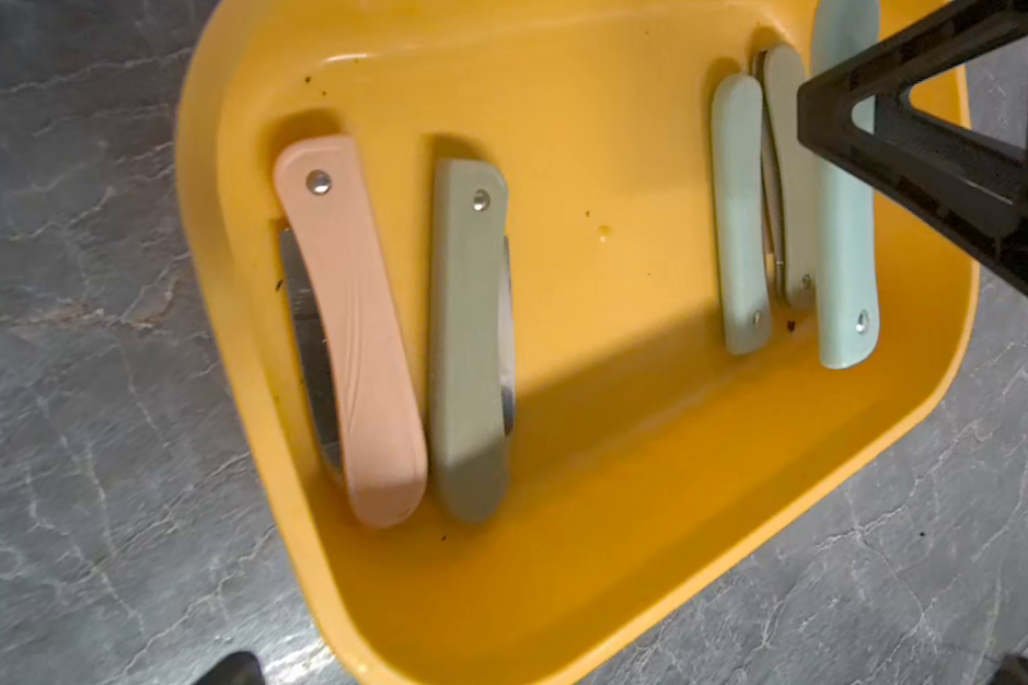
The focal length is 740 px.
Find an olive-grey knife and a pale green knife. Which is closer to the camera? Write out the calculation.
Olive-grey knife: pixel (469, 345), depth ≈ 21.2 cm
Pale green knife: pixel (739, 217), depth ≈ 27.5 cm
Comparison: 21.2 < 27.5
Closer to the camera: olive-grey knife
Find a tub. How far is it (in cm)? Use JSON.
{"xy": [514, 653], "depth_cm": 17.4}
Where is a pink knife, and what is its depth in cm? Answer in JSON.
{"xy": [350, 335], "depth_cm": 19.2}
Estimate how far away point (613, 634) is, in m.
0.179
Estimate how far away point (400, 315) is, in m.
0.208
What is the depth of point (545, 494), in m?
0.232
